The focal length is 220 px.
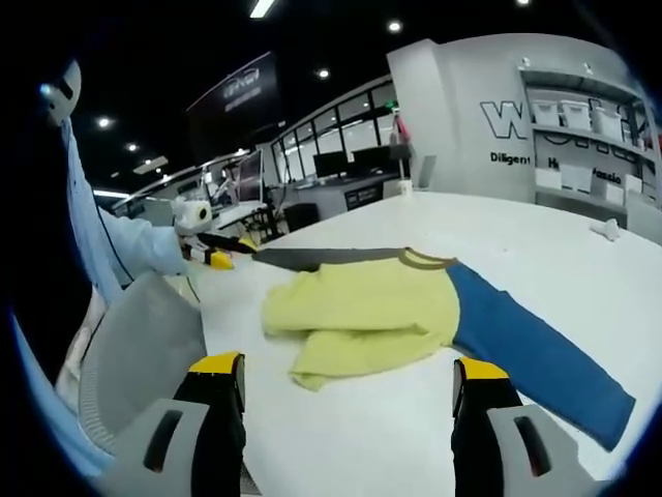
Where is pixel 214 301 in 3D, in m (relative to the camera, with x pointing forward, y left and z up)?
(0.452, 0.312, -0.100)

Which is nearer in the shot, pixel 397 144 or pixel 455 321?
pixel 455 321

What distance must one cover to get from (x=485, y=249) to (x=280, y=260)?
531 mm

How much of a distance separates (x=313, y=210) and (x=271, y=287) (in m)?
2.438

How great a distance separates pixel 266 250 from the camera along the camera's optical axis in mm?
702

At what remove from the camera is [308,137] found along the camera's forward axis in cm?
492.3

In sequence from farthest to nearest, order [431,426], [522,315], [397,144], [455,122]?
[397,144] → [455,122] → [522,315] → [431,426]

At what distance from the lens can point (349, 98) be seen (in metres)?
3.585

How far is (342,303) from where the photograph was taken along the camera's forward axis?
0.354 metres

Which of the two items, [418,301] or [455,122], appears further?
[455,122]

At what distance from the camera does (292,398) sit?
0.691 ft

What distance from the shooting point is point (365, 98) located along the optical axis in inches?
131.37

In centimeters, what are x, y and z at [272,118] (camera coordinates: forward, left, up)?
(65.0, 26.5, 52.2)

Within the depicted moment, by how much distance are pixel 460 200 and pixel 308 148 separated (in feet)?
16.851

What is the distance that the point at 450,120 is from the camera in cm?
193.4

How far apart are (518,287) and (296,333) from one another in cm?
38.2

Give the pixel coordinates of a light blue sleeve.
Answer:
[120, 242]

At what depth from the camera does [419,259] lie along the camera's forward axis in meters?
0.443
